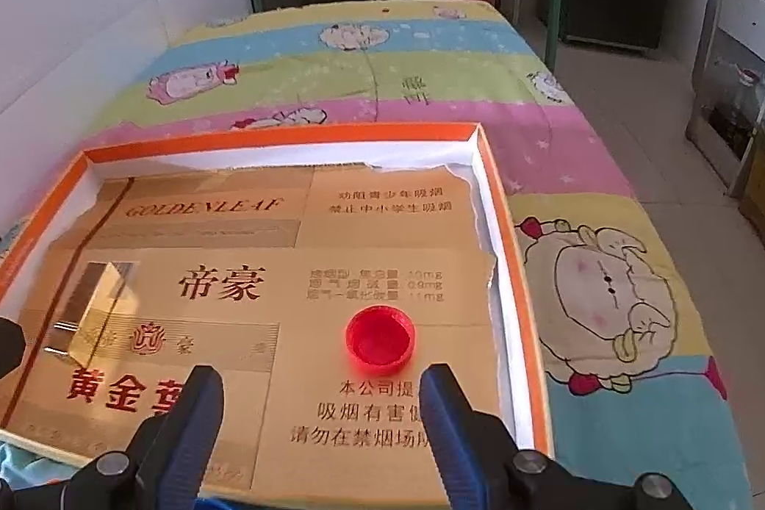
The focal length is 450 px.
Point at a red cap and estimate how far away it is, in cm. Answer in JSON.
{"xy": [380, 336], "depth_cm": 19.9}
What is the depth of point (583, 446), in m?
0.158
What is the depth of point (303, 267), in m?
0.239
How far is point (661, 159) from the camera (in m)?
1.111
